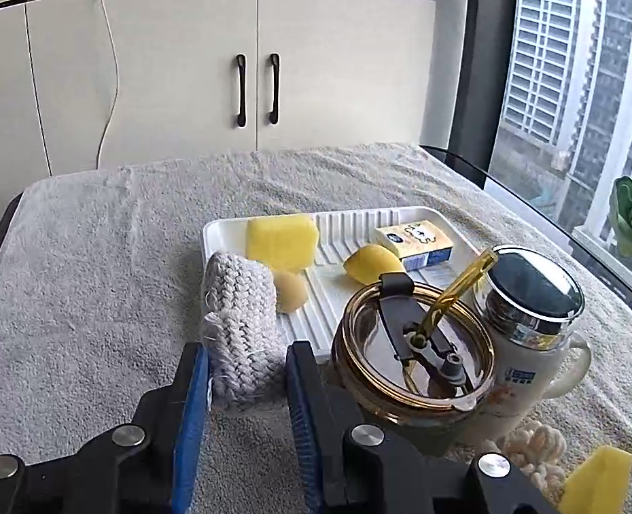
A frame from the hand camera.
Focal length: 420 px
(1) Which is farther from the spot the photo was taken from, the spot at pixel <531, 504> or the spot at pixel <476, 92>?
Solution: spot at pixel <476, 92>
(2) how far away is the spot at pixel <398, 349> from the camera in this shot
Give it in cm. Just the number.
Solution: 20
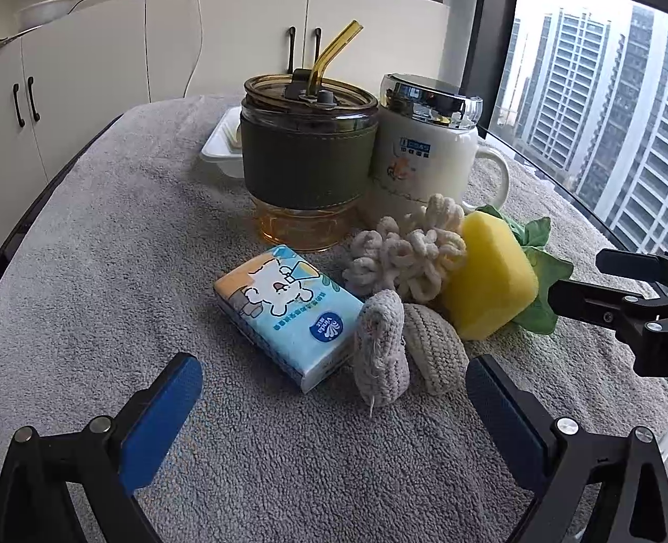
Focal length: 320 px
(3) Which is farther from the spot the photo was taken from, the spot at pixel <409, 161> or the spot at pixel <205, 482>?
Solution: spot at pixel <409, 161>
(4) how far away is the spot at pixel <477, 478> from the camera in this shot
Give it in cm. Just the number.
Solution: 12
